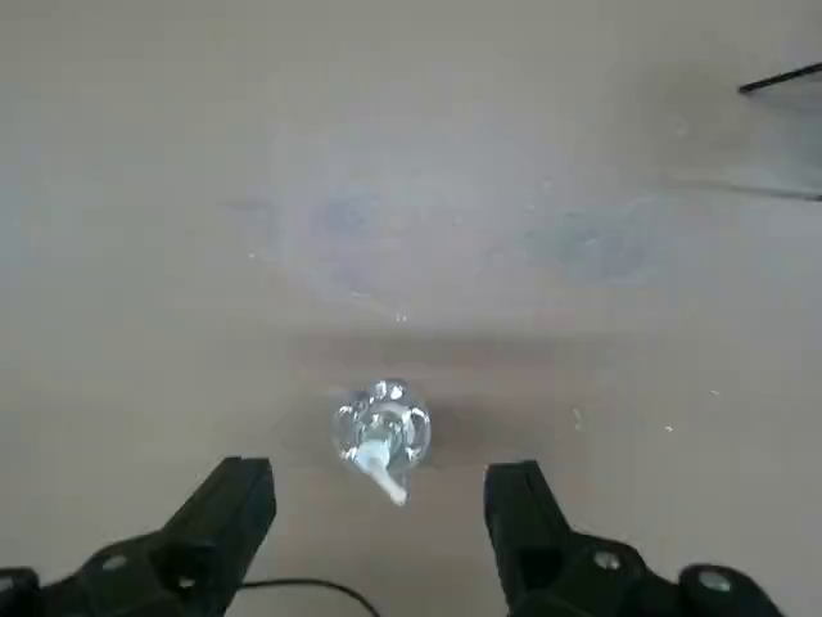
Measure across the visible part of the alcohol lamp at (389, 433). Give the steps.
Real span ≈ 8.4 cm
Endpoints: (346, 398), (422, 461)
Span in the image = sqrt((422 - 346)^2 + (461 - 398)^2) = 99 px
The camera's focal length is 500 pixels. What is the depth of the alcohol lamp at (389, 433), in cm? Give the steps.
Depth = focal length * real span / span in the image = 500 * 8.4 / 99 = 42.4 cm
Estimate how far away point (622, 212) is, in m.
0.416
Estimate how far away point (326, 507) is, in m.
0.441
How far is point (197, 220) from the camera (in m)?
0.422
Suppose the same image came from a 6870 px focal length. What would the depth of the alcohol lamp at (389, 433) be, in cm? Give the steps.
Depth = focal length * real span / span in the image = 6870 * 8.4 / 99 = 582.9 cm
